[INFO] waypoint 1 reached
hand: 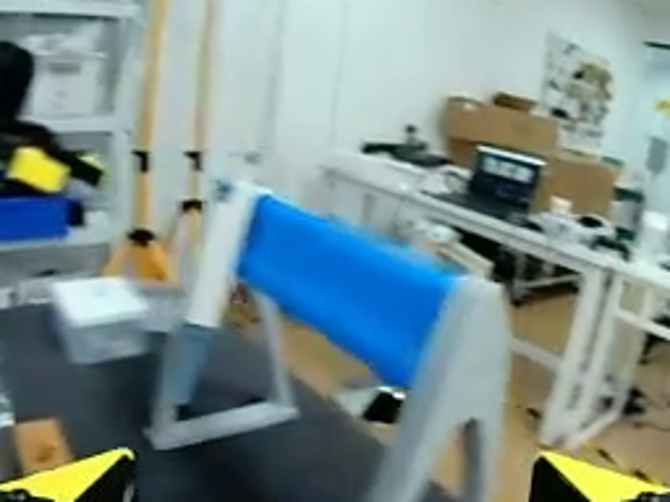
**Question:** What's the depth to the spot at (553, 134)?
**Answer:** approximately 386 centimetres

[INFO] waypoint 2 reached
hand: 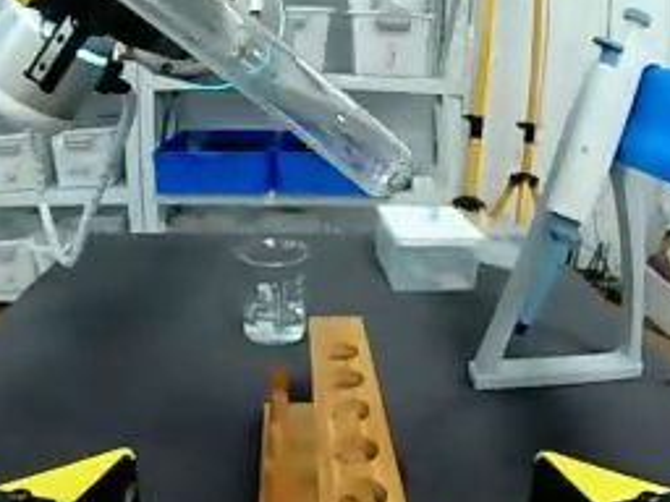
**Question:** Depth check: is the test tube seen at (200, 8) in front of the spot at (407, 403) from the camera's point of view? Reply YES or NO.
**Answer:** YES

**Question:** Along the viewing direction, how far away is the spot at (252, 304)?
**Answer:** approximately 48 centimetres

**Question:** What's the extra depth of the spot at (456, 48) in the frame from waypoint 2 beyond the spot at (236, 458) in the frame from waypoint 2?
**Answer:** approximately 179 centimetres

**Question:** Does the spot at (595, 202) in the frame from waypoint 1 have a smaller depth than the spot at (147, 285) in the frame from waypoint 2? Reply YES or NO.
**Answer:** NO

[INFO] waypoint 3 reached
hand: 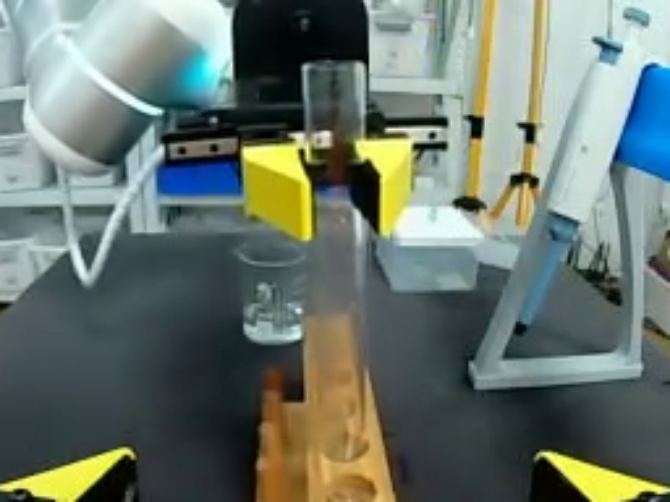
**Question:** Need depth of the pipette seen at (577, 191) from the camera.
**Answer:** approximately 32 centimetres

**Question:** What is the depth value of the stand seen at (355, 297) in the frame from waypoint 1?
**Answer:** approximately 34 centimetres

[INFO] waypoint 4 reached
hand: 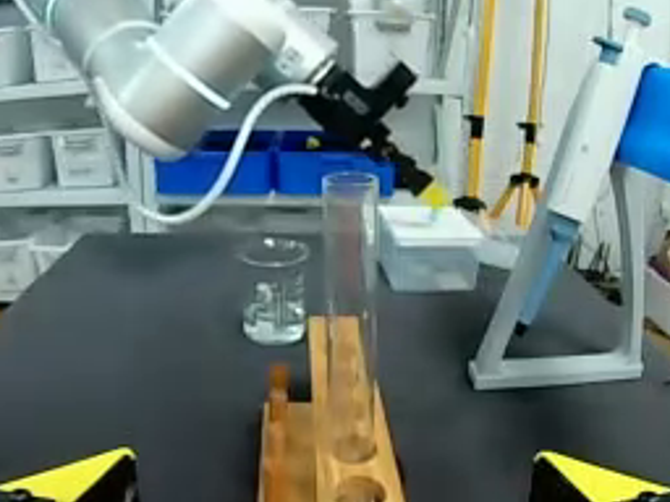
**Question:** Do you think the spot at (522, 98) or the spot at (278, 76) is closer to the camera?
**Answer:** the spot at (278, 76)

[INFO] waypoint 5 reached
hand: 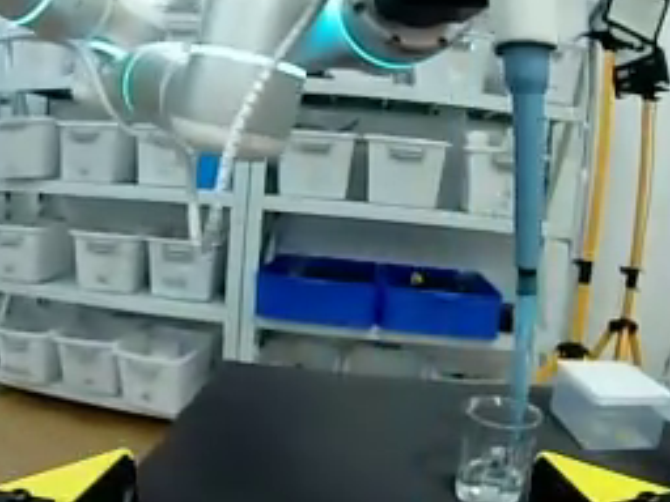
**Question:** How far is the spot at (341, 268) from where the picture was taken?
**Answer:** approximately 232 centimetres

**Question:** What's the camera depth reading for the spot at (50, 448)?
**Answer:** approximately 174 centimetres

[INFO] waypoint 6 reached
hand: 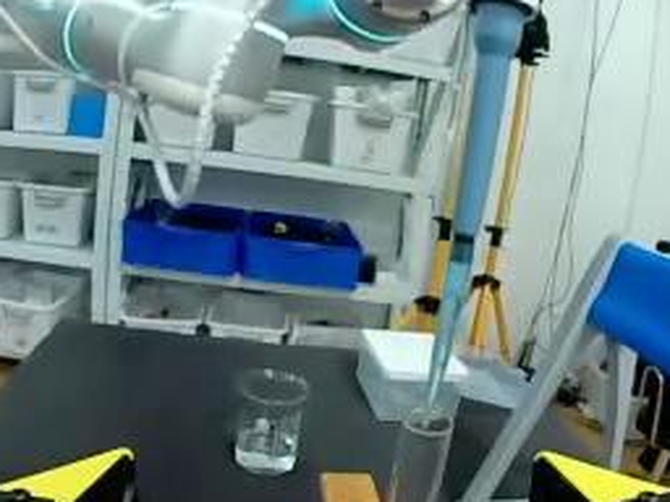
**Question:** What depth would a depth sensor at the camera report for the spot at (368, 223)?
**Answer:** approximately 250 centimetres

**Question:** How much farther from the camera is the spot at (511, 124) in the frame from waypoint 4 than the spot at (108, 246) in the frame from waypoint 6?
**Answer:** 52 centimetres

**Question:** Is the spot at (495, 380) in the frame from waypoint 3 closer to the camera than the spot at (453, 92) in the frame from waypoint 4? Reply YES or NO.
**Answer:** YES

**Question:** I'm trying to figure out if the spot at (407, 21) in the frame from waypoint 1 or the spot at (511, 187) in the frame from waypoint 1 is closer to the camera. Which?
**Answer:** the spot at (511, 187) in the frame from waypoint 1

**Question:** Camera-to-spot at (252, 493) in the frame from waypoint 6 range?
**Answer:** approximately 45 centimetres

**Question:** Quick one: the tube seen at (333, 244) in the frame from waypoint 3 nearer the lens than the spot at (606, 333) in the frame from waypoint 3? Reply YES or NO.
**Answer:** YES

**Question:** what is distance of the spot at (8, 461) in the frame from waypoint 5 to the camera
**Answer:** approximately 159 centimetres

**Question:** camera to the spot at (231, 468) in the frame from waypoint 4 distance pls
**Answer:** approximately 34 centimetres

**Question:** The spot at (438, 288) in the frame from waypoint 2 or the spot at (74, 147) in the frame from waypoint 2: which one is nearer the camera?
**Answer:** the spot at (438, 288) in the frame from waypoint 2

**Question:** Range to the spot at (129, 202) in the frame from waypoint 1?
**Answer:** approximately 230 centimetres

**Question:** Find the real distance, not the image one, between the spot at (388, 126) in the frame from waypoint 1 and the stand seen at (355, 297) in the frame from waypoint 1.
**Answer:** approximately 308 centimetres

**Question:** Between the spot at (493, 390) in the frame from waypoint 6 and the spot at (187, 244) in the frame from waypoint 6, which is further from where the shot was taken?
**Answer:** the spot at (187, 244) in the frame from waypoint 6

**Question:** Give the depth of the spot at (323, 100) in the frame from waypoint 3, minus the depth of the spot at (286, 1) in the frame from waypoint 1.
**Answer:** -246 centimetres

